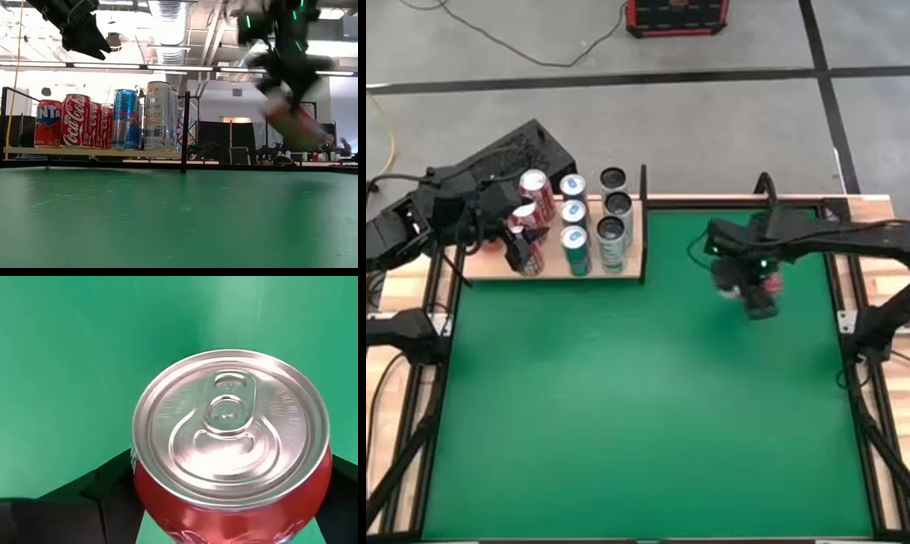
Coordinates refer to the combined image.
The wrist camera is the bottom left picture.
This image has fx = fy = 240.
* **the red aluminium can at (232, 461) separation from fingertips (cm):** 4
